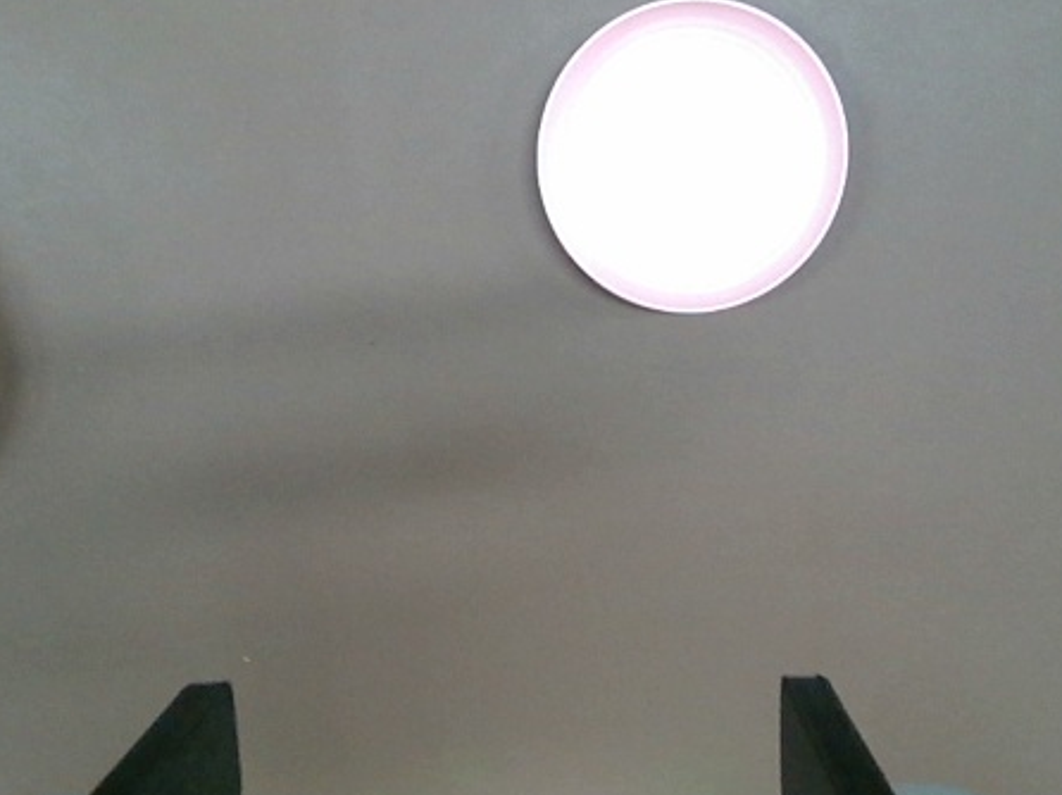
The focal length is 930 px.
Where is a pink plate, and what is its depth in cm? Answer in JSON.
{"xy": [694, 146], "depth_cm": 59.2}
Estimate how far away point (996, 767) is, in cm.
69.7
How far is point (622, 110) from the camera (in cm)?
58.7
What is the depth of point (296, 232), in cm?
61.8
